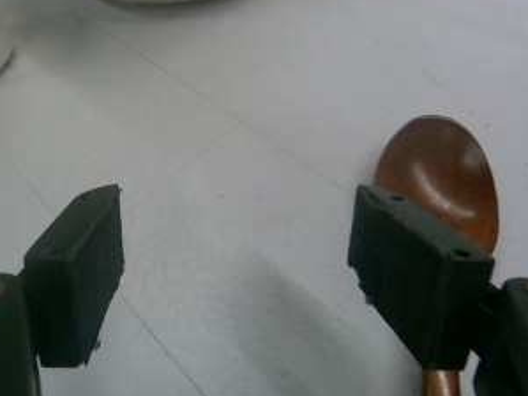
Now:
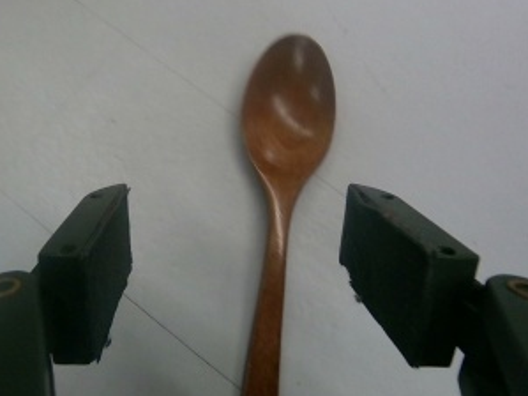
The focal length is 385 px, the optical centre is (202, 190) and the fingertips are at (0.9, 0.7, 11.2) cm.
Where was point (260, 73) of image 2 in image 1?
[394, 152]
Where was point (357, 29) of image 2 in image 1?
[503, 120]
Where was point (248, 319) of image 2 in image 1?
out of view
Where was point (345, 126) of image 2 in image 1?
[511, 224]
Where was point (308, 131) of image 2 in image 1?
[468, 212]
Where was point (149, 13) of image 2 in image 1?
[265, 103]
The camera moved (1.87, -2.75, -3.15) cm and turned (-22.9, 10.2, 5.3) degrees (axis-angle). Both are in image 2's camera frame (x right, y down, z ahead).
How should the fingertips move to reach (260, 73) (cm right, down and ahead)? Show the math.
Same point in image 1: (394, 152)
Lens distortion: small
Without the rotation = (394, 152) rotated by (22.9, -10.2, -5.3) degrees = (322, -27)
Disparity in y = -27 - 73 = -100 px
Pixels from centre = -27 - 190 = -217 px
Depth = (focal length · move down - pixels from centre · move ahead) / disparity = (385 · (-2.75) - (-217) · (-3.15)) / (-100) = (-1058.75 - 683.55) / (-100) = -1742.3 / (-100) = 17.4 cm
Right of the camera = (x - centre x) · depth / focal length = (260 - 202) · 17.4 / 385 = 2.6 cm
Down from the camera = (y - centre y) · depth / focal length = (73 - 190) · 17.4 / 385 = -5.3 cm
From the fingertips = (right, down, depth) - fingertips = (2.6, -5.3, 17.4) - (0.9, 0.7, 11.2) = (1.7, -6.0, 6.2) cm
Between the fingers? no
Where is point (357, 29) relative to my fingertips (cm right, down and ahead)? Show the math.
Same point in image 1: (503, 120)
Lens distortion: small
Without the rotation = (503, 120) rotated by (22.9, -10.2, -5.3) degrees = (430, -69)
Disparity in y = -69 - 29 = -98 px
Pixels from centre = -69 - 190 = -259 px
Depth = (focal length · move down - pixels from centre · move ahead) / disparity = (385 · (-2.75) - (-259) · (-3.15)) / (-98) = (-1058.75 - 815.85) / (-98) = -1874.6 / (-98) = 19.1 cm
Right of the camera = (x - centre x) · depth / focal length = (357 - 202) · 19.1 / 385 = 7.7 cm
Down from the camera = (y - centre y) · depth / focal length = (29 - 190) · 19.1 / 385 = -8.0 cm
From the fingertips = (right, down, depth) - fingertips = (7.7, -8.0, 19.1) - (0.9, 0.7, 11.2) = (6.8, -8.7, 7.9) cm
Between the fingers? no
